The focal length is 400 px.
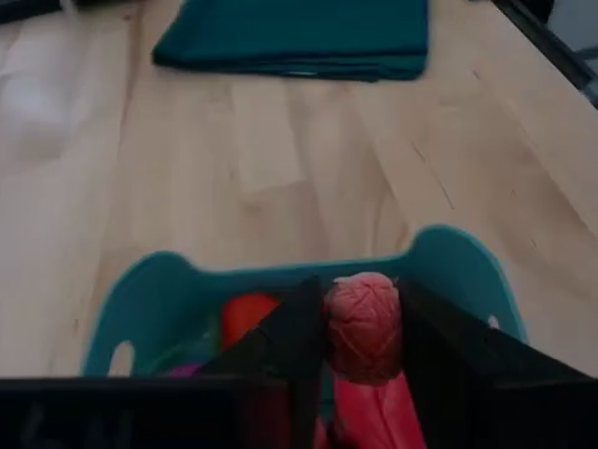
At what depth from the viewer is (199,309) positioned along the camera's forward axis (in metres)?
0.19

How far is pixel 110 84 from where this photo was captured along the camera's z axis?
15.00 inches

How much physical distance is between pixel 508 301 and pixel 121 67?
1.304 ft

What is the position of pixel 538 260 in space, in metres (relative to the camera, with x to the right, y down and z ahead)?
(0.128, 0.019, 0.208)

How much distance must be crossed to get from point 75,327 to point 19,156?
7.23 inches

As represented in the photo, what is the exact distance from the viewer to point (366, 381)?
91 mm

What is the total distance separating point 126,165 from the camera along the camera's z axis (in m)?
0.31

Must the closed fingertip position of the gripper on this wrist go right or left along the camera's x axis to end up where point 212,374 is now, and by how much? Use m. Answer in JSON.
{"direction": "left", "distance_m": 0.029}

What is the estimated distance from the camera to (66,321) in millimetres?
234

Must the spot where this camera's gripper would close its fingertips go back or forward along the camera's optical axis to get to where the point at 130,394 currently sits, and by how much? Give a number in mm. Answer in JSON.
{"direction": "back", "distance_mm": 73}

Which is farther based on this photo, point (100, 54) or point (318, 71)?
point (100, 54)

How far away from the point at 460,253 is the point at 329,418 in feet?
0.28

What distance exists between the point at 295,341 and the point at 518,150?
0.24m

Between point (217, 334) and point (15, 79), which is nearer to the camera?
point (217, 334)

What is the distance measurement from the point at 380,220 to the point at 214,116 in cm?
16.6

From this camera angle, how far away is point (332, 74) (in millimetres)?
330

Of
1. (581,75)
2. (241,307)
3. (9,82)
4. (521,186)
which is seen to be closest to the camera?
(241,307)

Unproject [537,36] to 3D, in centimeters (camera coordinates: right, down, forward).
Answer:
(19.8, -15.6, 32.3)

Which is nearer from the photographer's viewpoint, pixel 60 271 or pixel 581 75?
pixel 60 271

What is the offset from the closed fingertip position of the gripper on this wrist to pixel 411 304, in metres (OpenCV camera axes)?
(0.008, -0.003, -0.021)

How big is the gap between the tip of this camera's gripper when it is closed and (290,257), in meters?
0.13

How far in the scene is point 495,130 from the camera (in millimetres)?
269

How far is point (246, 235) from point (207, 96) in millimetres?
155

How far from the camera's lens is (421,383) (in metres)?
0.08

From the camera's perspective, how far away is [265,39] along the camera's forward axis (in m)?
0.36

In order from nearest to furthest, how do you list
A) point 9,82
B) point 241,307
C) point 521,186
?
point 241,307
point 521,186
point 9,82

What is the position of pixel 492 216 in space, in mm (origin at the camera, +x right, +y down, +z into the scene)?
(113, -5, 229)
